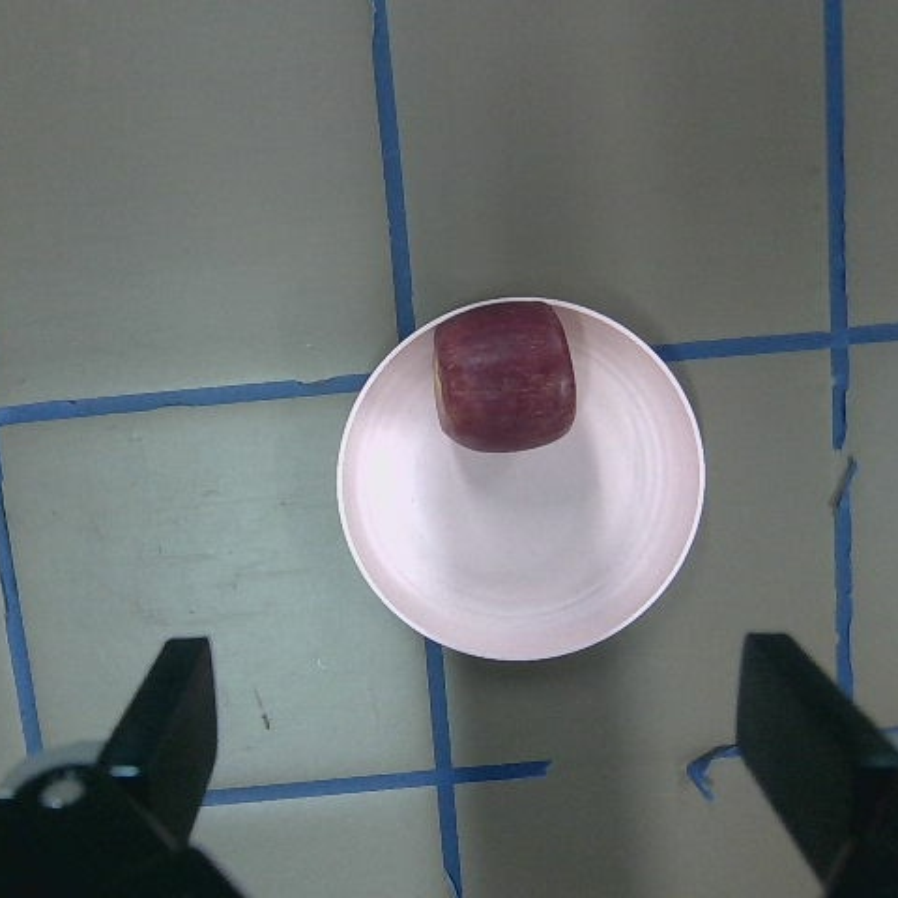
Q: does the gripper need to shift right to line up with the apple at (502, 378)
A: Yes
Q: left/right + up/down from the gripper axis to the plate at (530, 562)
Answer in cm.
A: Move the gripper 4.9 cm right and 9.7 cm down.
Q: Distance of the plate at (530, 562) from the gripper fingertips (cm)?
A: About 34.7 cm.
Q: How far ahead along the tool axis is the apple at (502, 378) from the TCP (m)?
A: Roughly 0.259 m ahead of the tips.
